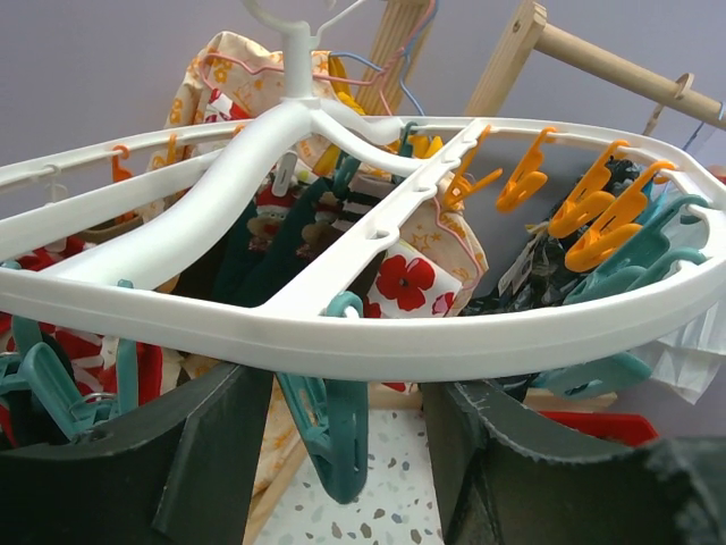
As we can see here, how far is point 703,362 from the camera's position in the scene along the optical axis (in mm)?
599

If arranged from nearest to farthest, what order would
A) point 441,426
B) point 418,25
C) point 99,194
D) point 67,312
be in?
point 441,426 < point 67,312 < point 99,194 < point 418,25

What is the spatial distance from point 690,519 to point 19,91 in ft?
2.37

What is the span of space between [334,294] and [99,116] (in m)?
0.60

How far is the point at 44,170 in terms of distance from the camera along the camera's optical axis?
25.6 centimetres

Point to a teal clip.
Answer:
[335,436]

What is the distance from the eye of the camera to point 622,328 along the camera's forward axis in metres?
0.12

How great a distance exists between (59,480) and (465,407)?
6.8 centimetres

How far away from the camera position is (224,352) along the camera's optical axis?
11.9 cm

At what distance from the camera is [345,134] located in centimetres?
26.3

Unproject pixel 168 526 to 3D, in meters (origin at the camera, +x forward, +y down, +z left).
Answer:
(0.071, 0.040, 0.033)

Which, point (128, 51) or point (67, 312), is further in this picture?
point (128, 51)

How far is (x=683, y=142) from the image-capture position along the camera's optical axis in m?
0.66

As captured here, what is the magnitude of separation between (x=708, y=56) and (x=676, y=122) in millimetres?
154

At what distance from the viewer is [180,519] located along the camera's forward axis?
75mm

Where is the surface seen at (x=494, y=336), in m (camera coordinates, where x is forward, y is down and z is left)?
(0.108, 0.015, -0.030)

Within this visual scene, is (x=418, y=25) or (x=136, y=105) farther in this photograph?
(x=136, y=105)

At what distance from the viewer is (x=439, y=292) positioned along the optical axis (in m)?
0.46
